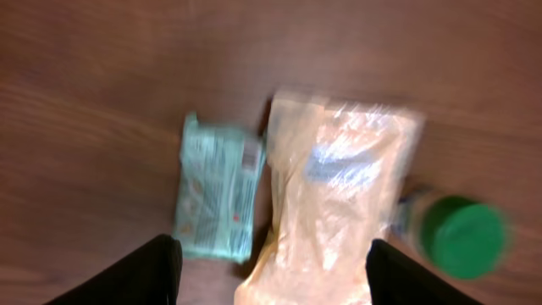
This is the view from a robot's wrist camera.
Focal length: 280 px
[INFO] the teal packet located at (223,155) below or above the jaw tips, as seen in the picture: above
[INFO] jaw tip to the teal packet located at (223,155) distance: 16 cm
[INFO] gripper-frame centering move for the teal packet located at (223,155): 4 cm to the left, 4 cm down
